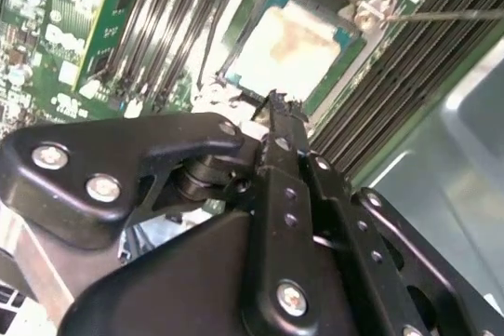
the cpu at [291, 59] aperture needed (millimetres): 44
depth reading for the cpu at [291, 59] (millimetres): 186
